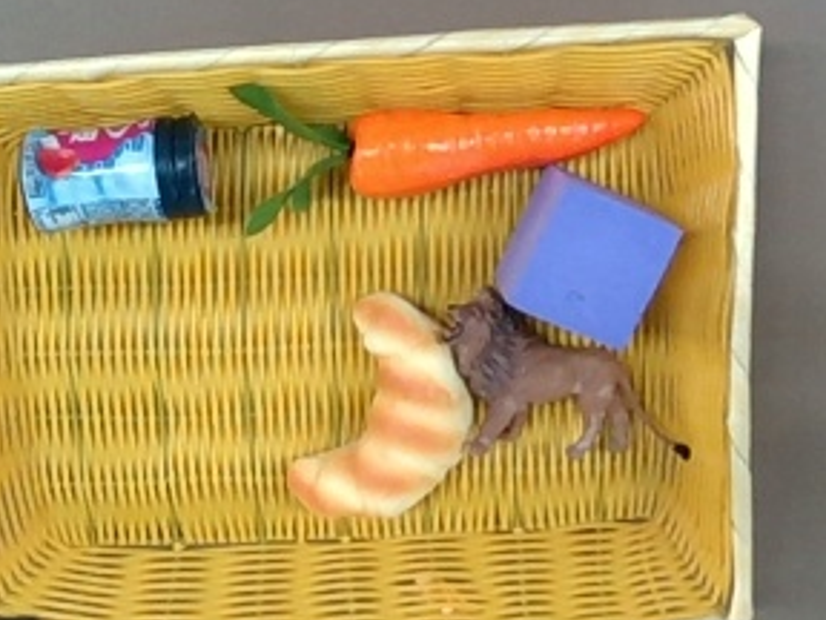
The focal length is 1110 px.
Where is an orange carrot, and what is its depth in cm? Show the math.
Location: (463, 147)
Endpoints: (350, 154), (594, 149)
Size in the image = √((594 − 350)² + (154 − 149)²) = 244 px
Actual size ≈ 11.6 cm
Depth = focal length × actual size ÷ size in the image = 1110 × 11.6 ÷ 244 = 52.8 cm
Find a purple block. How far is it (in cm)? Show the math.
Location: (589, 262)
Endpoints: (518, 227), (655, 293)
Size in the image = √((655 − 518)² + (293 − 227)²) = 152 px
Actual size ≈ 6.8 cm
Depth = focal length × actual size ÷ size in the image = 1110 × 6.8 ÷ 152 = 49.7 cm
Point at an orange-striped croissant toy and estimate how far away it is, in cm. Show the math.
Location: (385, 409)
Endpoints: (354, 516), (433, 322)
Size in the image = √((433 − 354)² + (516 − 322)²) = 209 px
Actual size ≈ 10.5 cm
Depth = focal length × actual size ÷ size in the image = 1110 × 10.5 ÷ 209 = 55.8 cm
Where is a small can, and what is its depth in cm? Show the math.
Location: (110, 173)
Endpoints: (21, 182), (204, 167)
Size in the image = √((204 − 21)² + (182 − 167)²) = 184 px
Actual size ≈ 8.2 cm
Depth = focal length × actual size ÷ size in the image = 1110 × 8.2 ÷ 184 = 49.5 cm
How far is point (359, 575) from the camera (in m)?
0.56
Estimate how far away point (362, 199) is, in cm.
54.9
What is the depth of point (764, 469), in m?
0.58
